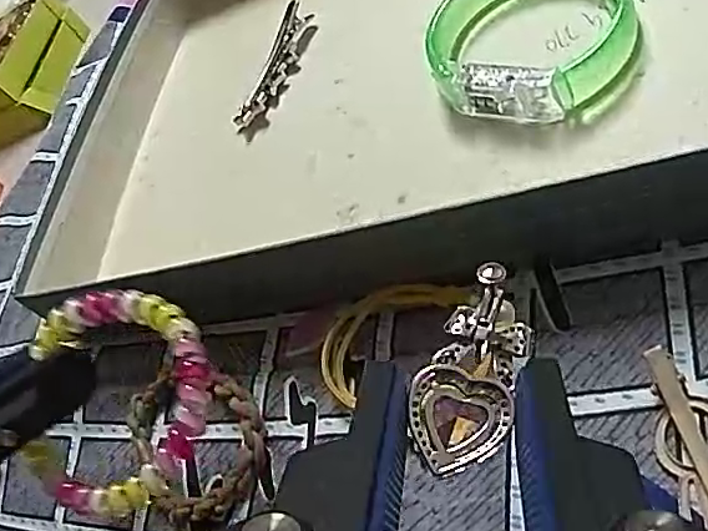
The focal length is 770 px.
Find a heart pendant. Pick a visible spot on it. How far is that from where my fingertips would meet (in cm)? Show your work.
Where the fingertips would meet: pixel (460, 407), depth ~ 12.9 cm
Heart pendant: pixel (458, 420), depth ~ 13.0 cm
Ahead = object depth - fingertip depth = 13.0 - 12.9 = 0.1 cm
Right of the fingertips ~ 0.0 cm
Down from the fingertips ~ 0.3 cm
Straight-line distance = sqrt(ahead**2 + right**2 + down**2) = sqrt(0.1**2 + 0.0**2 + 0.3**2) = 0.3 cm
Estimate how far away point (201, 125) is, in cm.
33.0
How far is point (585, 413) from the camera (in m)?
0.189
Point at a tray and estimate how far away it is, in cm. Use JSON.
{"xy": [228, 195], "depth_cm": 29.2}
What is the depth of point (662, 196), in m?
0.191
